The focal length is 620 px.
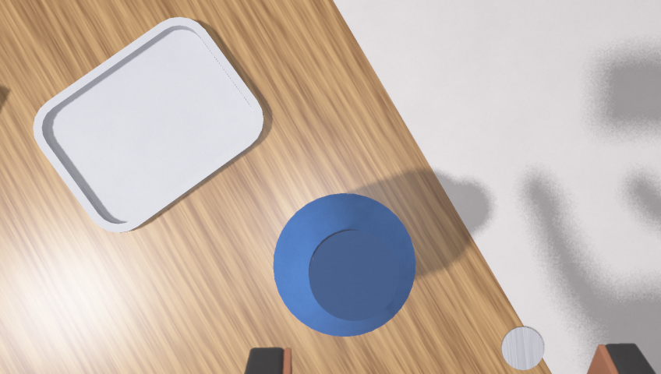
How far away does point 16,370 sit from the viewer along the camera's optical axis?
348mm

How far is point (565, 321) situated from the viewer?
36.3cm

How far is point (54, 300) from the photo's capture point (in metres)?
0.351

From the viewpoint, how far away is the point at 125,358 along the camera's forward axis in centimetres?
35.1

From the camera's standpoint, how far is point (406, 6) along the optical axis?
14.51 inches

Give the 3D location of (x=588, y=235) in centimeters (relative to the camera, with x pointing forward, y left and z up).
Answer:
(36.6, -15.3, -2.9)

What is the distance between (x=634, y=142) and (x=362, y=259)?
0.244 metres

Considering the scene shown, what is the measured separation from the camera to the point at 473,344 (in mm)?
360

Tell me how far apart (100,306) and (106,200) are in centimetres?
6.0

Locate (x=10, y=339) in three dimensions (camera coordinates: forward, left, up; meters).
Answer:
(0.349, 0.181, -0.086)

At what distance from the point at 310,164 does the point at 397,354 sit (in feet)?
0.396

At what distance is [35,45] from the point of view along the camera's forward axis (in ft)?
1.174

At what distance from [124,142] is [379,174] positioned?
148mm

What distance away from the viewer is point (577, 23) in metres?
0.372
